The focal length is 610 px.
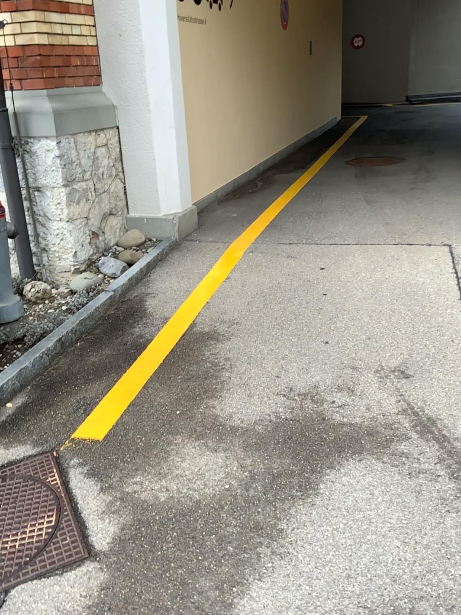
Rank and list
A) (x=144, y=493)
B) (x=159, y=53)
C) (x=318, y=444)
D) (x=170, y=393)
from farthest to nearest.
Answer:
(x=159, y=53) > (x=170, y=393) > (x=318, y=444) > (x=144, y=493)

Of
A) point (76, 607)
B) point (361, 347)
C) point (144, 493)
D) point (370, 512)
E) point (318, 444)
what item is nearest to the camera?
point (76, 607)

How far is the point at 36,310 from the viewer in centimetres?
395

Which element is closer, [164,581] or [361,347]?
[164,581]

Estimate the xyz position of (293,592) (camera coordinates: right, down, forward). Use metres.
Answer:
(0.19, 0.87, 1.86)

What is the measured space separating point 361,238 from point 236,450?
111 inches

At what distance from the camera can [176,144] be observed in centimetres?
496

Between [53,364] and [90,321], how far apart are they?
513mm

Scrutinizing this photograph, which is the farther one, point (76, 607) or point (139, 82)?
point (139, 82)

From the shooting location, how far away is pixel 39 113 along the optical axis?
13.8 ft

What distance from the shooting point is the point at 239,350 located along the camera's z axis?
132 inches

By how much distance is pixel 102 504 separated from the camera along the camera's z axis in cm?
229

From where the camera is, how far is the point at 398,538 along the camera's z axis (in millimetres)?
2019

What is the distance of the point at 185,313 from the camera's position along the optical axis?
3853 mm

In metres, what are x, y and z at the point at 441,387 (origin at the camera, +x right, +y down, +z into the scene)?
(0.99, 0.37, 2.84)

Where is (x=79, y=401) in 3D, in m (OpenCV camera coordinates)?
(-0.75, 0.46, 2.99)

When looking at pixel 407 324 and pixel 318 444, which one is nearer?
pixel 318 444

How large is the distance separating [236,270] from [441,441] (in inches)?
90.9

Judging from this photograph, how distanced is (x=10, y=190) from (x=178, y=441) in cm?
254

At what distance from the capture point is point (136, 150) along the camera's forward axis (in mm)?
4949

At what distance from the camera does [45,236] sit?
14.5 feet

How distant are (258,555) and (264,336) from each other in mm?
1626

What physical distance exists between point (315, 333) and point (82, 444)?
1466 mm
